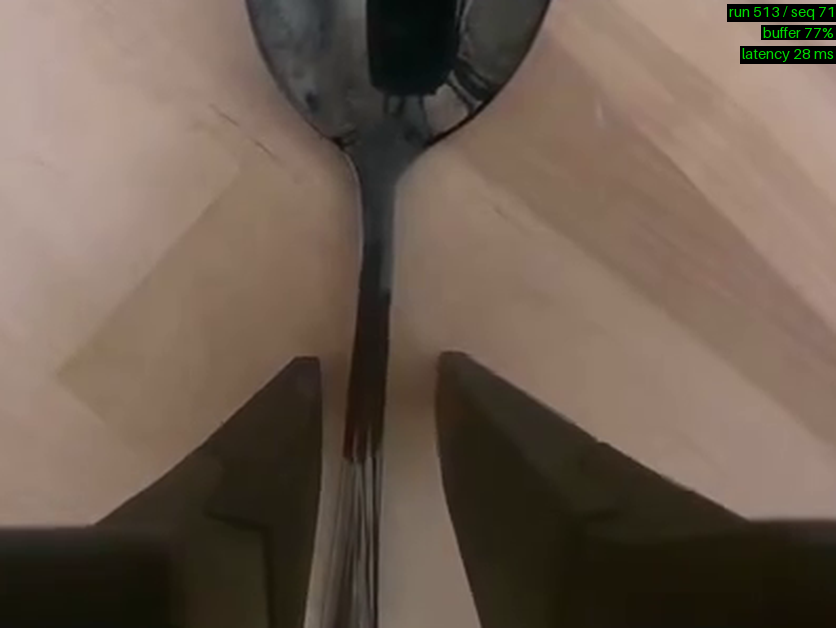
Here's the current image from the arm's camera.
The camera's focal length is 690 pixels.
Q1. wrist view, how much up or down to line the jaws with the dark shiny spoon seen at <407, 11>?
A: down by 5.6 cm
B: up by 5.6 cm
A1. B

